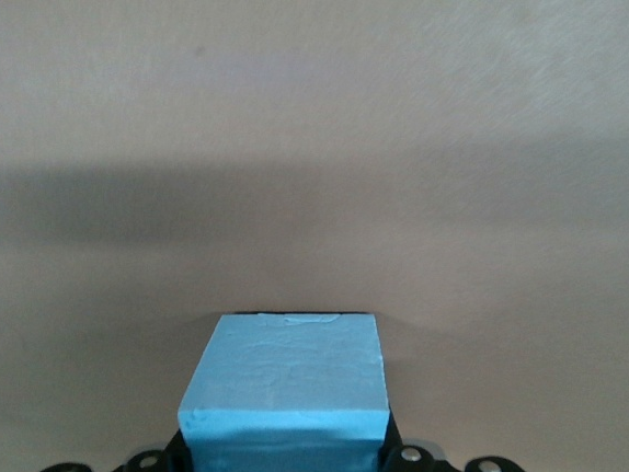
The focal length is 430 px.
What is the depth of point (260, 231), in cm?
15.6
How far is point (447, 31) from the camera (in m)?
0.132
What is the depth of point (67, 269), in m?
0.166
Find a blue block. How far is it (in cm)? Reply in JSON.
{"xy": [283, 415], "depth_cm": 11.4}
